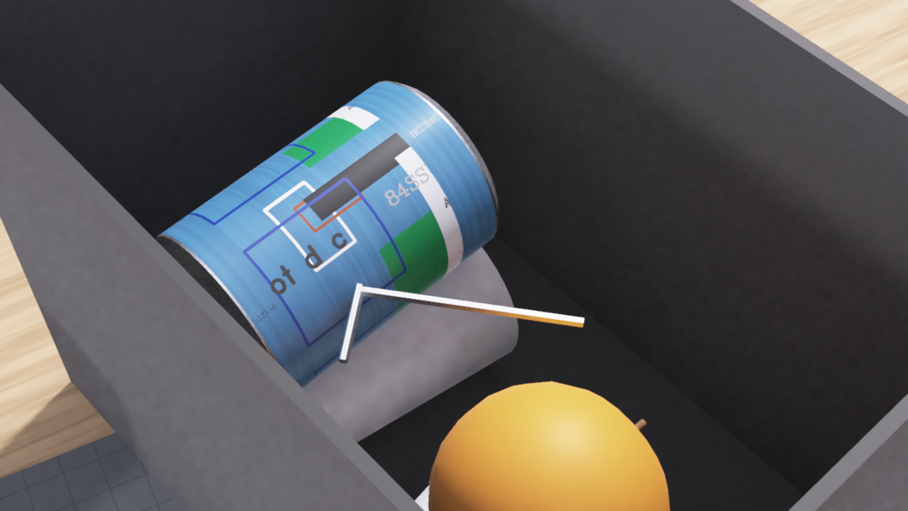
- Work out how far the spot at pixel column 144, row 415 is from the camera's viewpoint. [millimeters] Spell it out.
- Five hundred five millimetres
- Check whether the spot at pixel column 282, row 433 lies at a greater depth than the hex key near column 441, row 302. Answer yes or no.
- No
- Tell me by how much the spot at pixel column 294, row 73 is farther from the camera than the can near column 340, row 225. [millimeters] Spell it out.
- One hundred thirteen millimetres
- depth check: the spot at pixel column 111, row 168 vs the spot at pixel column 262, row 508, which is farther
- The spot at pixel column 111, row 168
- Find out if the spot at pixel column 455, row 135 is farther than 700 millimetres from the camera
Answer yes or no.
- No
- Depth estimate for the spot at pixel column 283, row 370, please. [millimeters] Spell it out.
- Three hundred forty-one millimetres
- Estimate the real-world distance between the spot at pixel column 111, row 168 and the hex key near column 441, row 302. [millimeters] Spell it out.
- One hundred fifty-seven millimetres
